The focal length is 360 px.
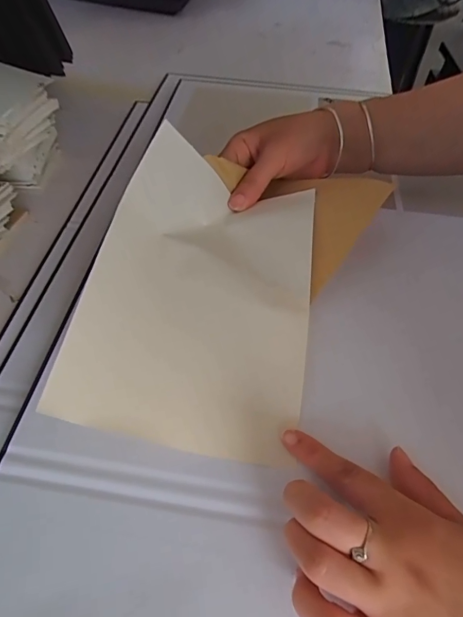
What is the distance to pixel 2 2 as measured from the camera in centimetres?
45.2

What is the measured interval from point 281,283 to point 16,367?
0.212 metres

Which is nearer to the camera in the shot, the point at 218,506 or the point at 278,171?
the point at 218,506

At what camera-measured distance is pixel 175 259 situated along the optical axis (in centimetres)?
28.1

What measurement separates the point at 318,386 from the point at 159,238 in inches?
6.36

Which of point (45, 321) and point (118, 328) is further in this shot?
point (45, 321)

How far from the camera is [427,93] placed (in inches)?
14.35

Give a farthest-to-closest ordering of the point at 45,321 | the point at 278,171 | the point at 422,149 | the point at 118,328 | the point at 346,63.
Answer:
1. the point at 346,63
2. the point at 422,149
3. the point at 278,171
4. the point at 45,321
5. the point at 118,328

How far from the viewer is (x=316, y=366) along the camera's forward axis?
26.3 cm

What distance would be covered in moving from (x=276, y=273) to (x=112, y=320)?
0.432 feet

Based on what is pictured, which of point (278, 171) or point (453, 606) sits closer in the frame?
point (453, 606)

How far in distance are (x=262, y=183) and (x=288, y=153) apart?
31 mm

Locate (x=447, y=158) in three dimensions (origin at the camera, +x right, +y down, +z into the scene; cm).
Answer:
(20.3, -13.7, 37.6)

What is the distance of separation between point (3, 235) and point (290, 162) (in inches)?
10.78

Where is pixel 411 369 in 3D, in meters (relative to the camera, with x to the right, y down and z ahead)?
(0.143, 0.051, 0.293)

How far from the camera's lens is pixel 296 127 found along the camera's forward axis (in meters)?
0.331

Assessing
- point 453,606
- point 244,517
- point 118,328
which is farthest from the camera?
point 118,328

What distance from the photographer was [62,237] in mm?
359

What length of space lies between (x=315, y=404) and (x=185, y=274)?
0.134 m

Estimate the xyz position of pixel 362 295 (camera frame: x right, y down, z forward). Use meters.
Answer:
(0.112, -0.008, 0.321)

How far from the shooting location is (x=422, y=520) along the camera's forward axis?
17.1cm

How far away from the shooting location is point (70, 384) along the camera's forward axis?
0.202m

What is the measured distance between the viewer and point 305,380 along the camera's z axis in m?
0.254
